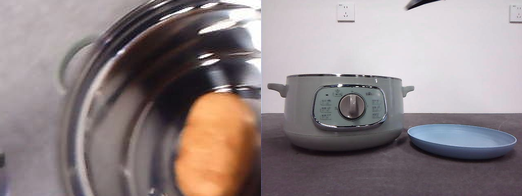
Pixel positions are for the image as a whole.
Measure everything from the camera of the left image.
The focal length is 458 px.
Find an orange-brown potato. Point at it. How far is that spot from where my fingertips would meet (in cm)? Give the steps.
Where the fingertips would meet: at (170, 166), depth: about 13.4 cm
Orange-brown potato: at (216, 148), depth: about 34.4 cm
Forward = object depth - fingertip depth = 34.4 - 13.4 = 21.0 cm
Right of the fingertips: about 3.4 cm
Down from the fingertips: about 2.8 cm
Straight-line distance = sqrt(forward^2 + right^2 + down^2) = sqrt(21.0^2 + 3.4^2 + 2.8^2) = 21.5 cm
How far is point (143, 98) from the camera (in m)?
0.416
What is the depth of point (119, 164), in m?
0.399
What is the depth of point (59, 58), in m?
0.583
